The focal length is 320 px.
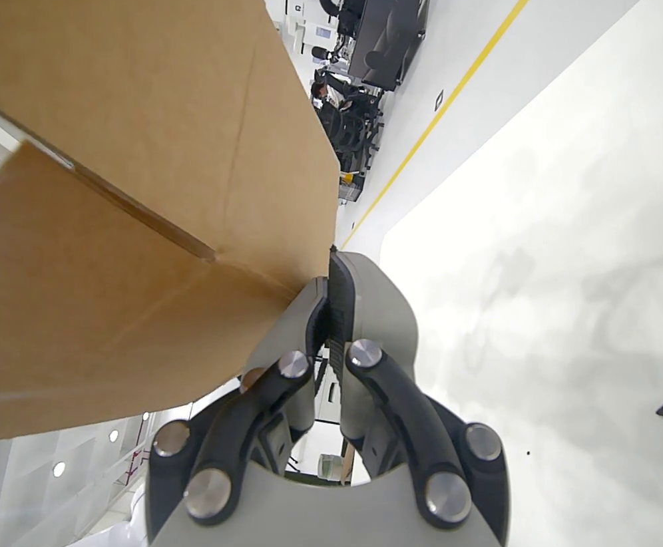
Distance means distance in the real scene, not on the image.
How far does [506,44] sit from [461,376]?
1.76 m

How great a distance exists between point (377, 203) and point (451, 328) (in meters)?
2.79

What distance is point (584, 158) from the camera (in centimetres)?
23.0

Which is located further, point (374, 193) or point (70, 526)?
point (70, 526)

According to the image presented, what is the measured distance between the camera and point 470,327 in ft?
1.13

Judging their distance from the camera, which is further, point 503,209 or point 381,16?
point 381,16

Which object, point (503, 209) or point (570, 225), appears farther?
point (503, 209)

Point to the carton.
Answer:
(126, 201)

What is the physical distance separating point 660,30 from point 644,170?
3.81 inches

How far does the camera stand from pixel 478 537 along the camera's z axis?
1.94 inches

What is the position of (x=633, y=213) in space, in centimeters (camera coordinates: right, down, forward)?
(19.5, -3.9, 18.5)

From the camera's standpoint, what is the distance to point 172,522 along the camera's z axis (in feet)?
0.17

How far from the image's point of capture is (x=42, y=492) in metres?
3.95

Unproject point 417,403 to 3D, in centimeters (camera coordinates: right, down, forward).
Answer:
(1.9, 3.0, 7.1)

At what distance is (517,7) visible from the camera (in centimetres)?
136.4

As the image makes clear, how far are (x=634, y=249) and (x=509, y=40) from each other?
69.12 inches

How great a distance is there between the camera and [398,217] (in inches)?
95.33

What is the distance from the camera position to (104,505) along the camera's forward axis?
4911 millimetres
